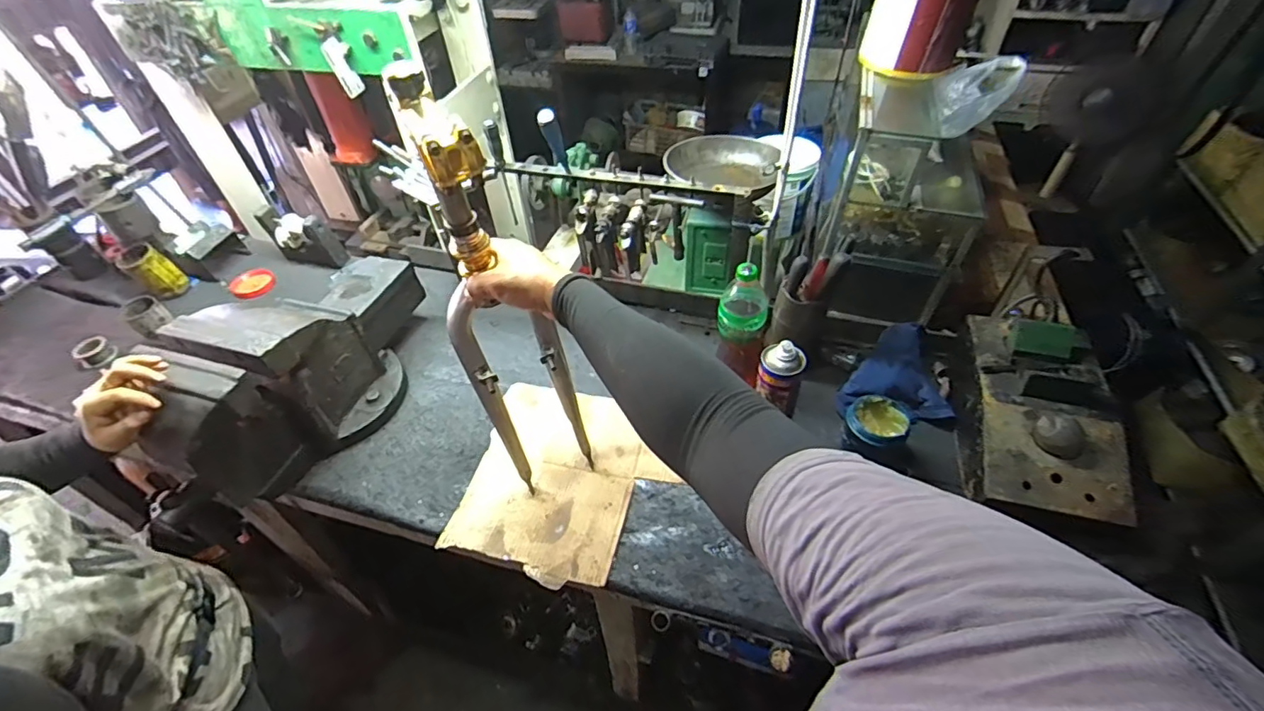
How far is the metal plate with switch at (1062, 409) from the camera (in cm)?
81.6
